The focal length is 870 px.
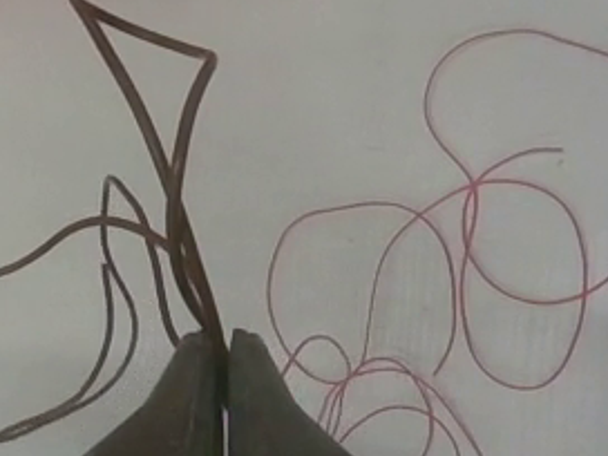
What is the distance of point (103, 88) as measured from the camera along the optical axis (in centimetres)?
49.7

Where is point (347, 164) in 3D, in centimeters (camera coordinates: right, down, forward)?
(2.0, -3.1, 42.6)

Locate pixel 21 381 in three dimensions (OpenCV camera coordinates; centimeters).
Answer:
(-16.5, 8.9, 49.6)

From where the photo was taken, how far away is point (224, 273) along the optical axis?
0.45 m

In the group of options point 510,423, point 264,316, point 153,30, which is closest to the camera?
point 510,423

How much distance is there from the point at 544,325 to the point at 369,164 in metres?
0.11

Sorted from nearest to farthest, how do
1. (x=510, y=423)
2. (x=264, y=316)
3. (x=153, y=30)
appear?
(x=510, y=423) → (x=264, y=316) → (x=153, y=30)

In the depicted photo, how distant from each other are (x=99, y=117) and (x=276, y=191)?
0.12 m

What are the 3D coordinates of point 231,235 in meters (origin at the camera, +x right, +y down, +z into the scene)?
(-0.038, 0.003, 0.448)

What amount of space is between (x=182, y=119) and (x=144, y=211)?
2.13 inches

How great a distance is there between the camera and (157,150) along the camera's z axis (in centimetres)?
46.6

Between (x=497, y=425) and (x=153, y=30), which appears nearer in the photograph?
(x=497, y=425)

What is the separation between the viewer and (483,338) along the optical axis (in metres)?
0.39

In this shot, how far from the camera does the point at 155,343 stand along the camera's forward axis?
460 millimetres

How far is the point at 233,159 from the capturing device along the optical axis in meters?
0.45

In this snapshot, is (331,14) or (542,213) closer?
(542,213)

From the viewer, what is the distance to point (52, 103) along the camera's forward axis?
51.2 cm

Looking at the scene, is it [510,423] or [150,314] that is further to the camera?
[150,314]

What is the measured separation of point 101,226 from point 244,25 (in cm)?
13.6

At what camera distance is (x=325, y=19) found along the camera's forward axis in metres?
0.44

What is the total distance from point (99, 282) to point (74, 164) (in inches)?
2.86

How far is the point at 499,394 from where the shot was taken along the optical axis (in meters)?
0.38

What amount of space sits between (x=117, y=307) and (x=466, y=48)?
8.88 inches
